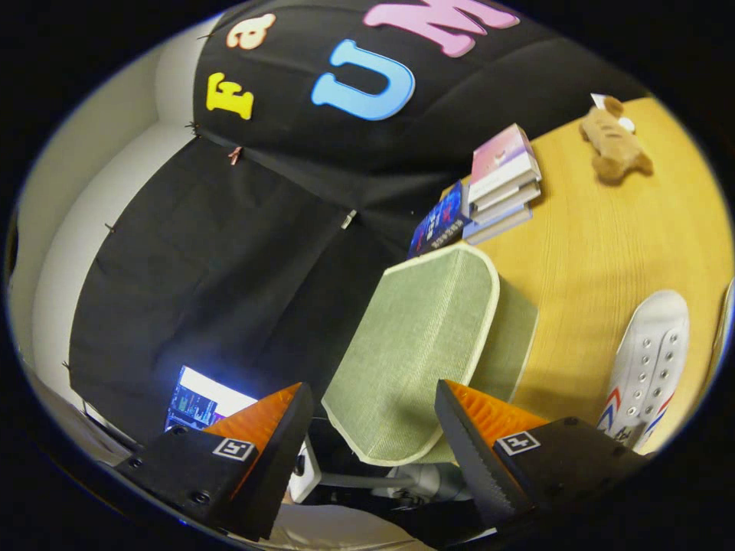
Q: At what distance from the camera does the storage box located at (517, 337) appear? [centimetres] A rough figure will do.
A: 26 cm
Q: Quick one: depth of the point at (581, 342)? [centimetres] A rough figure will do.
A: 20 cm
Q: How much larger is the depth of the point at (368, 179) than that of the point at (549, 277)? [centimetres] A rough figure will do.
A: 77 cm
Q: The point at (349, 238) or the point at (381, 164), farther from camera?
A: the point at (349, 238)
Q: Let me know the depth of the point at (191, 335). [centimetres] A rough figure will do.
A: 83 cm
